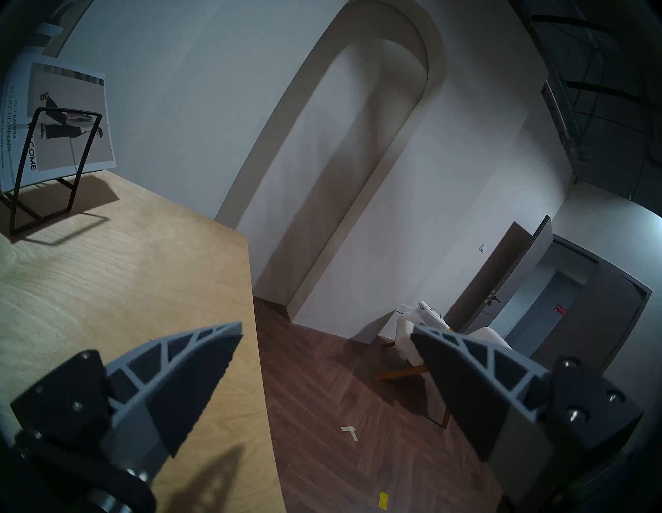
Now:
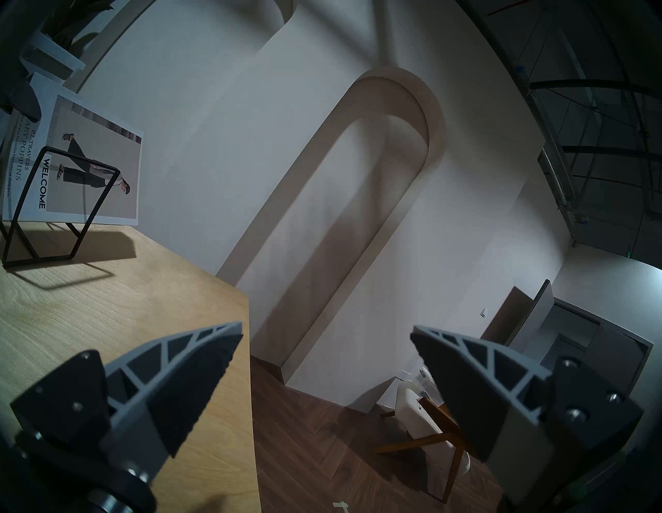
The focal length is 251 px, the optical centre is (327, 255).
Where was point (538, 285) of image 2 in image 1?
[537, 221]
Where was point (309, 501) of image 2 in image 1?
[320, 426]
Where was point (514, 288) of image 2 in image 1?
[514, 223]
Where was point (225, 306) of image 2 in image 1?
[225, 247]
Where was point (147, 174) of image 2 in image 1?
[131, 124]
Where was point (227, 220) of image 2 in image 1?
[218, 164]
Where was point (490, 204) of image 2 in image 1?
[493, 136]
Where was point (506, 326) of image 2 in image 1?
[504, 261]
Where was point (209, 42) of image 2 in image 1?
out of view
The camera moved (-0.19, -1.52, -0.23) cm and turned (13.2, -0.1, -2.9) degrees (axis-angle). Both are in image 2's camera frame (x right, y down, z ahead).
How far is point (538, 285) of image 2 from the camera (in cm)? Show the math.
Match in image 1: (537, 221)
Lens distortion: too large to triangulate
Depth ≈ 277.0 cm
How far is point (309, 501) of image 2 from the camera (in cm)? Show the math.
Match in image 1: (320, 426)
Lens distortion: too large to triangulate
Depth ≈ 93.0 cm
